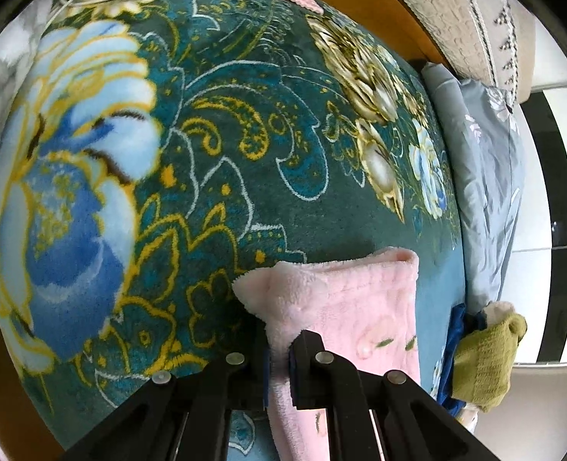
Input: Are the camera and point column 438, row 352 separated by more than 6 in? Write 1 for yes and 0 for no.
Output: 1
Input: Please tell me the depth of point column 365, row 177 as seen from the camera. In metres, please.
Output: Approximately 0.231 m
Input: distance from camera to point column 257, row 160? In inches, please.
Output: Approximately 5.8 in
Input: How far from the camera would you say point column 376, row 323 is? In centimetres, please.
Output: Approximately 15.5 cm
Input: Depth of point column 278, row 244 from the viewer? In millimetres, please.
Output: Approximately 149 mm
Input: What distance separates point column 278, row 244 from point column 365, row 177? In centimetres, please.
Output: Approximately 13.7 cm
